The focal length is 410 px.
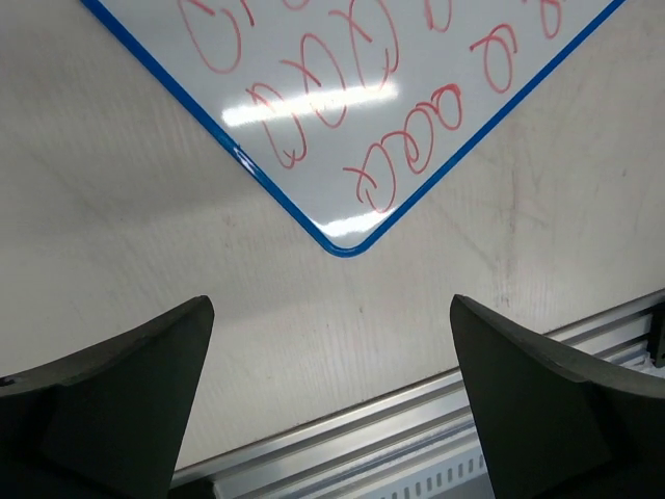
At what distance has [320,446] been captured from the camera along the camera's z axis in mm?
301

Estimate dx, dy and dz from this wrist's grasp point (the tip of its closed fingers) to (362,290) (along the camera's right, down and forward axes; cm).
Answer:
(2.6, 0.3, 12.1)

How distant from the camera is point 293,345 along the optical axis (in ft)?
0.887

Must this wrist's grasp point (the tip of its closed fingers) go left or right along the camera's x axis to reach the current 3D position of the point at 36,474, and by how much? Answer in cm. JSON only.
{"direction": "left", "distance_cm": 4.5}

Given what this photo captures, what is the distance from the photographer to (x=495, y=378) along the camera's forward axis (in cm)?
11.0

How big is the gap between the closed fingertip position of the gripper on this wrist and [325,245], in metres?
0.104

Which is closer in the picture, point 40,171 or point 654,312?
point 40,171

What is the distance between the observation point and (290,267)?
250 mm

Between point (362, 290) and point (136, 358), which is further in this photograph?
point (362, 290)

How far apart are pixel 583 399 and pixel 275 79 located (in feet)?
0.639

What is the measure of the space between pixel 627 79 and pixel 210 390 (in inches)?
13.15

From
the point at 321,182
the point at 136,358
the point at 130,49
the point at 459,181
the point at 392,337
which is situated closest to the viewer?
the point at 136,358

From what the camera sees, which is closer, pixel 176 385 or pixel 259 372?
pixel 176 385

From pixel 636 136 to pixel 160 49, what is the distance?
0.304 meters

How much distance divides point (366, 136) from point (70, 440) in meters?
0.202

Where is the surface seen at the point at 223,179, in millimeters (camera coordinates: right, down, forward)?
(-54, -43, 221)

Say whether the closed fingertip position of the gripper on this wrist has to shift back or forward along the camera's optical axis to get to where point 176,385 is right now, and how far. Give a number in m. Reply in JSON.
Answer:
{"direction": "back", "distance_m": 0.032}

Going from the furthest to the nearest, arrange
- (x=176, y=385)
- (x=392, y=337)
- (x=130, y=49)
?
1. (x=392, y=337)
2. (x=130, y=49)
3. (x=176, y=385)

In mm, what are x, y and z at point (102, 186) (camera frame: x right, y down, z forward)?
(-111, -37, 206)

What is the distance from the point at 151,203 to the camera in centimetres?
21.5

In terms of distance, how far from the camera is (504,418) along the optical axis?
104 mm

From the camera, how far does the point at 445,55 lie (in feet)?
0.747

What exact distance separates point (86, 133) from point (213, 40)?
75 millimetres

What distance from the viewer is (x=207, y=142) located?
0.212 meters

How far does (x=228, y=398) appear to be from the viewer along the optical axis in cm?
27.0

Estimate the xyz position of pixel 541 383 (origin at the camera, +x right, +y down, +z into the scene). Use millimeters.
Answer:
(45, 26, 85)

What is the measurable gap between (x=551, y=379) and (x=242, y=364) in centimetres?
21.3
